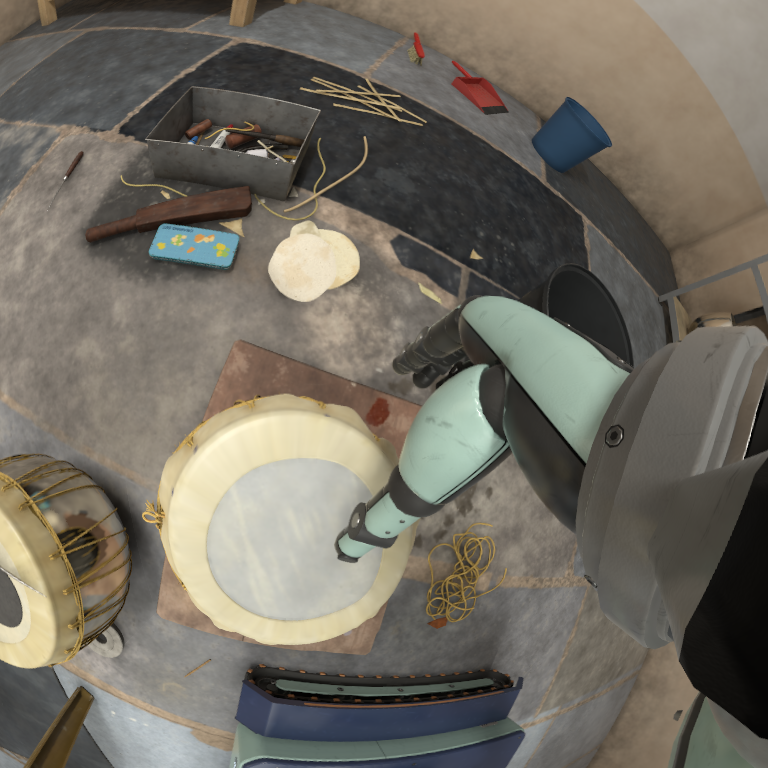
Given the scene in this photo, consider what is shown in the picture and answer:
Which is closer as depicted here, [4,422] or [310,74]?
[4,422]

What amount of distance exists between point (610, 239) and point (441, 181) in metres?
0.972

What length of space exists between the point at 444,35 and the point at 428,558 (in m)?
2.096

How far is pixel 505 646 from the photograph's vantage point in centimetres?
66.6

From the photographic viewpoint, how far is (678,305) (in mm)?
1276

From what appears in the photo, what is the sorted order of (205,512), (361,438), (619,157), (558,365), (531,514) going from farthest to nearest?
1. (619,157)
2. (531,514)
3. (361,438)
4. (205,512)
5. (558,365)

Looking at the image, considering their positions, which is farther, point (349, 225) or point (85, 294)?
point (349, 225)

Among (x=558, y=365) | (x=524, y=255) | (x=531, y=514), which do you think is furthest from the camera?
(x=524, y=255)

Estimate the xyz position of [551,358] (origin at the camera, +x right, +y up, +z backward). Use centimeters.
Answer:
(3.9, 0.6, -7.2)

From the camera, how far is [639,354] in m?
1.127

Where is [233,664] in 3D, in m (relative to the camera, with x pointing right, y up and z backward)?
(-0.290, -0.540, -0.445)

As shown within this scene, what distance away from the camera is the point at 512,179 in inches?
39.00

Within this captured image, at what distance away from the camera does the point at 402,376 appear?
0.683 meters

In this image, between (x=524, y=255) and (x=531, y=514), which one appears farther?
(x=524, y=255)

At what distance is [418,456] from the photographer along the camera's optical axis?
10.0 cm

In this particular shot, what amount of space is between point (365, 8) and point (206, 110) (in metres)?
1.257

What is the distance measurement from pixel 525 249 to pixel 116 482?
1180 mm

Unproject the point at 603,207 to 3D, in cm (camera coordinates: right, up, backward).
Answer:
(110.8, 89.1, -128.7)

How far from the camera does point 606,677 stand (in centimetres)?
81.9

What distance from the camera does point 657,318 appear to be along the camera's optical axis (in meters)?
1.298

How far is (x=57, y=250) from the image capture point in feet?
1.424

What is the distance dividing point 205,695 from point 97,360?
0.691 metres

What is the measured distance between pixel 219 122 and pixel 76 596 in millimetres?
981
